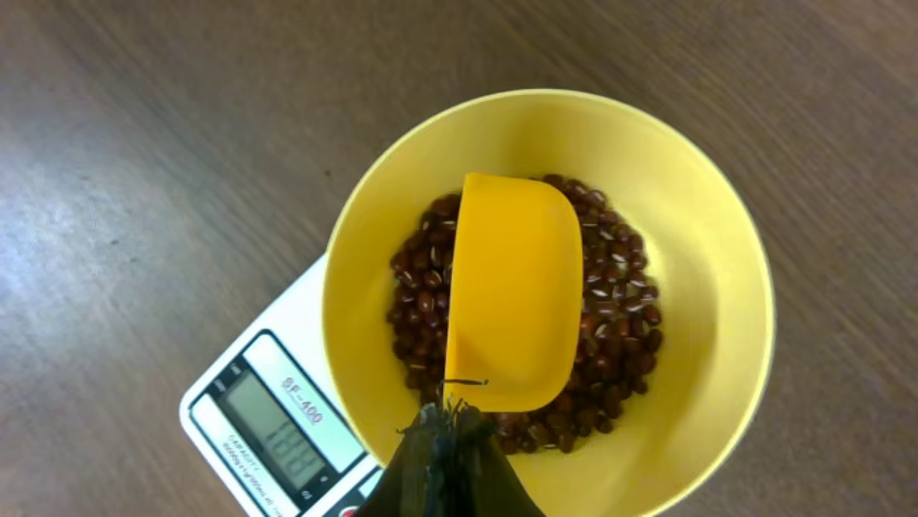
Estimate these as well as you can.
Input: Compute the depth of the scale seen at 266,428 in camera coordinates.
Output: 19.5 centimetres.
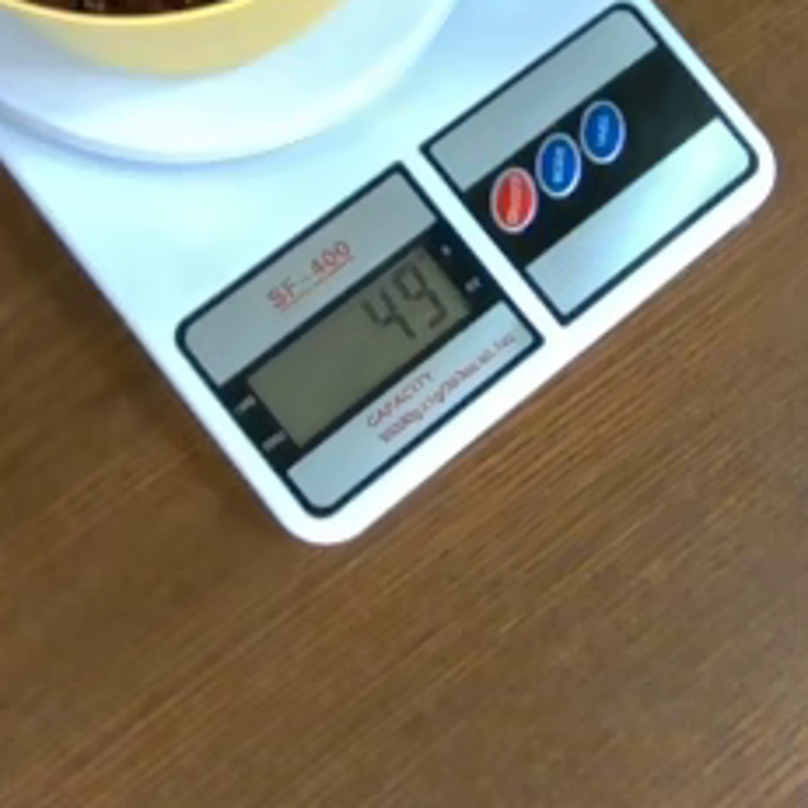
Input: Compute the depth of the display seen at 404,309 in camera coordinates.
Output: 27.0 centimetres.
